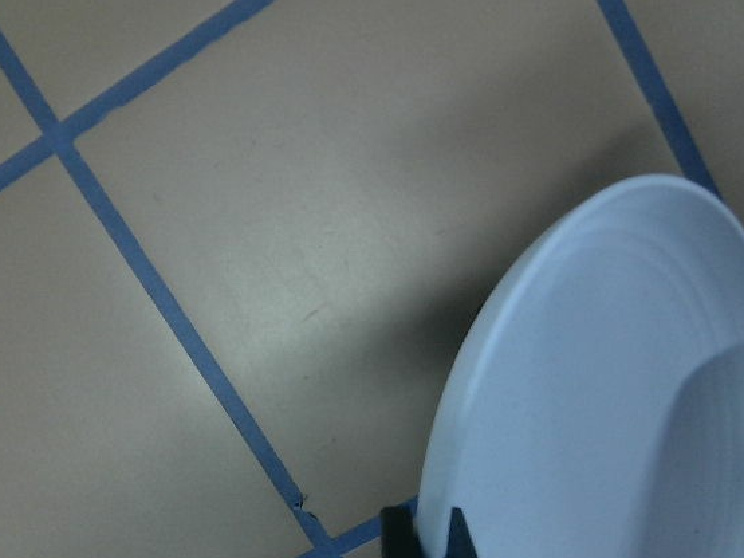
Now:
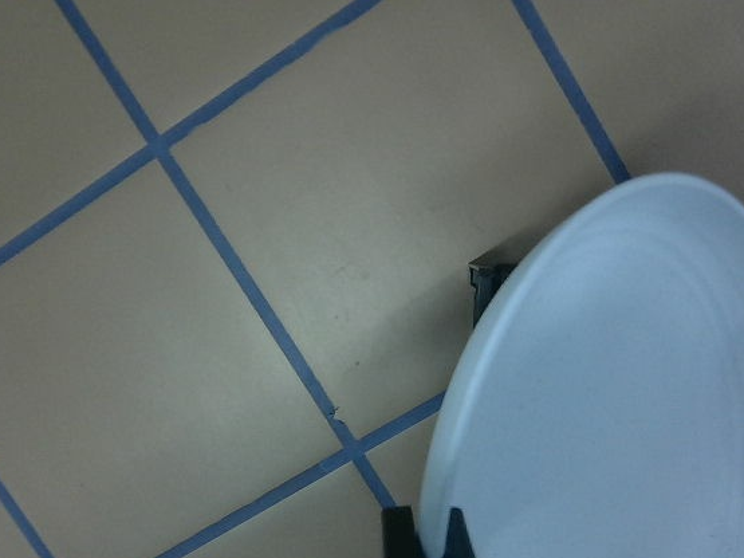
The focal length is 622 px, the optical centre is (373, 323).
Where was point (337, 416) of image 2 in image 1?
[305, 507]
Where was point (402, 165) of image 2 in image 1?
[400, 172]
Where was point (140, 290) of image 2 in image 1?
[37, 335]
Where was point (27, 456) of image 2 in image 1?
out of view
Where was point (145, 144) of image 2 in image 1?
[40, 134]
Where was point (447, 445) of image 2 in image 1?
moved
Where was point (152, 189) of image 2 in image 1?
[50, 198]
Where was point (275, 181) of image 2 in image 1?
[222, 191]
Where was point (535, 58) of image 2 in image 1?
[592, 23]
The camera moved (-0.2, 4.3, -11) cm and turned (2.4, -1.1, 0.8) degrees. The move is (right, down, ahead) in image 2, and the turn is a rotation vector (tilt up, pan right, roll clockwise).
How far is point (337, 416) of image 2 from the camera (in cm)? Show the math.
Match in image 1: (305, 507)
Lens distortion: small
With the camera's turn undone = (305, 507) rotated by (-2.4, 1.1, -0.8) degrees = (319, 536)
Disparity in y = 536 - 416 = 120 px
Pixels from centre = 536 - 323 = 213 px
Depth = (focal length × move down - pixels from centre × move ahead) / disparity = (622 × 4.3 - 213 × (-11)) / 120 = (2674.6 - (-2343)) / 120 = 5017.6 / 120 = 41.8 cm
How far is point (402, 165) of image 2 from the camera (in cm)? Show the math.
Match in image 1: (400, 172)
Lens distortion: small
With the camera's turn undone = (400, 172) rotated by (-2.4, 1.1, -0.8) degrees = (410, 199)
Disparity in y = 199 - 165 = 34 px
Pixels from centre = 199 - 323 = -124 px
Depth = (focal length × move down - pixels from centre × move ahead) / disparity = (622 × 4.3 - (-124) × (-11)) / 34 = (2674.6 - 1364) / 34 = 1310.6 / 34 = 38.5 cm
